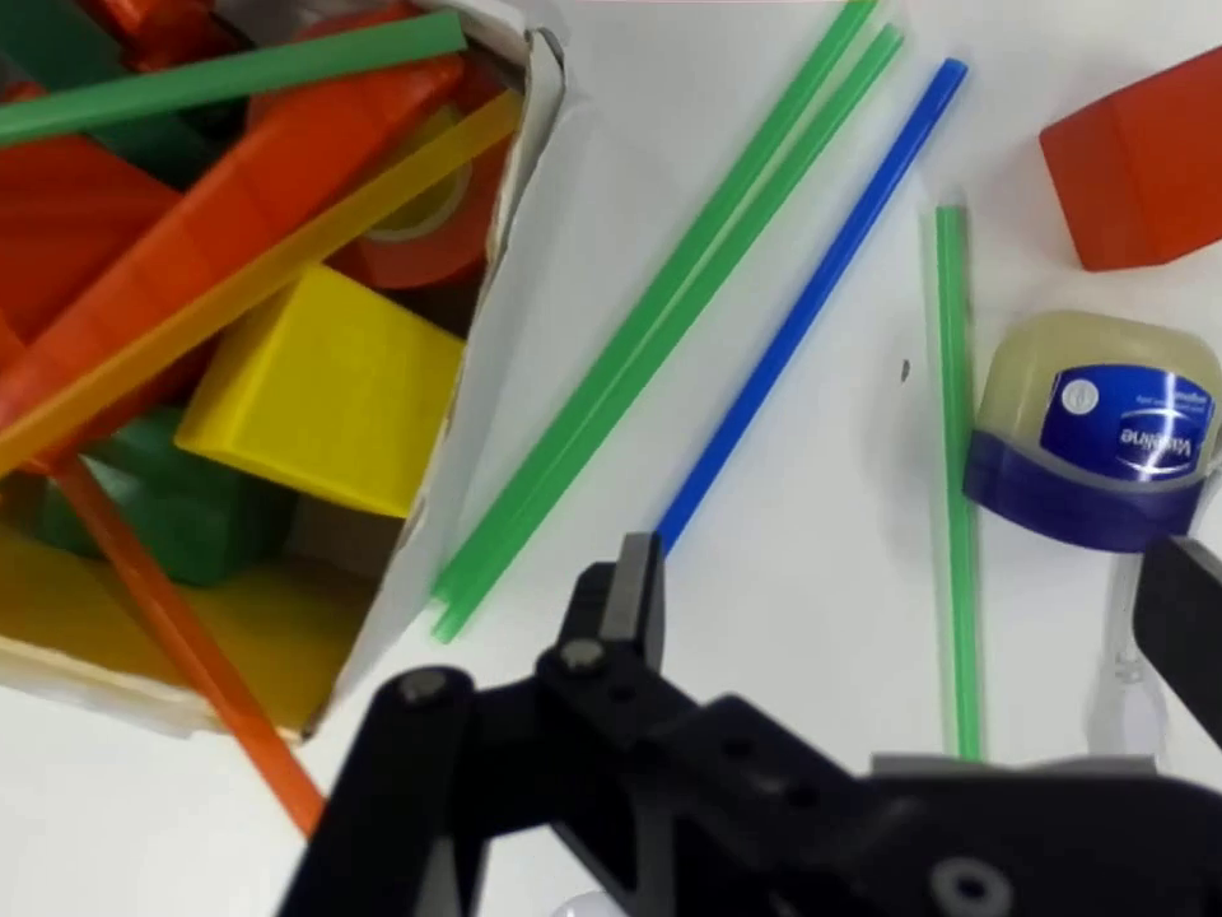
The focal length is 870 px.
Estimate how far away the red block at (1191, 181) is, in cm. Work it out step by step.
Real span ~ 4.9 cm
Edges: (1147, 78), (1218, 241)
Span in the image = sqrt((1218 - 1147)**2 + (241 - 78)**2) = 178 px
Distance from the camera = focal length * real span / span in the image = 870 * 4.9 / 178 = 23.9 cm
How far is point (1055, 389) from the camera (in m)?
0.259
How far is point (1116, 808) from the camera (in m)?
0.084
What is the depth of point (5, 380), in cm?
19.2
